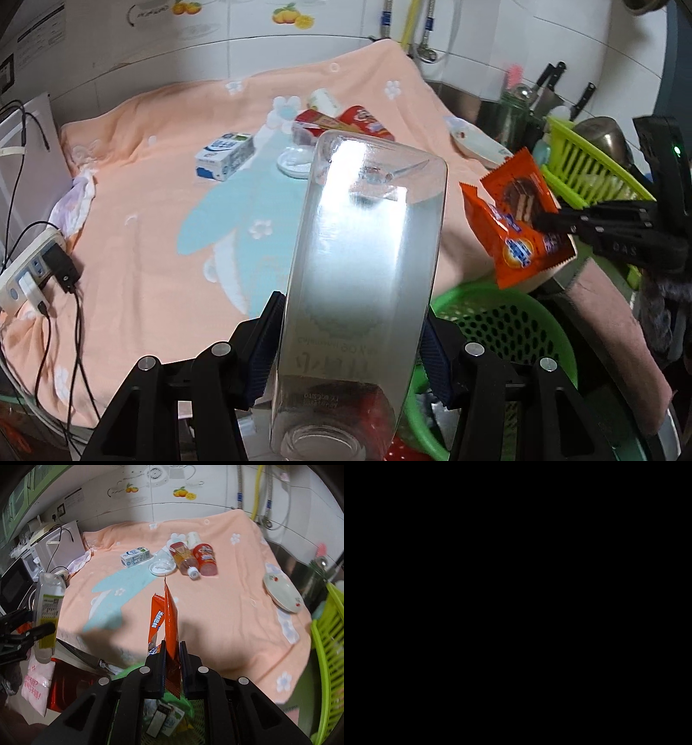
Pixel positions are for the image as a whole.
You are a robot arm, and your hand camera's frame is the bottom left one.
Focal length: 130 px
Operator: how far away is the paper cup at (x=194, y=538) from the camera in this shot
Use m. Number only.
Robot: 0.454
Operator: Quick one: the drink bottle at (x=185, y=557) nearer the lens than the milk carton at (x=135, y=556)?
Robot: yes
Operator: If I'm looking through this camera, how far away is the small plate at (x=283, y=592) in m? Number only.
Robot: 0.349
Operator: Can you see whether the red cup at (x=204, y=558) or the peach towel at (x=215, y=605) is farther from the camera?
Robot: red cup
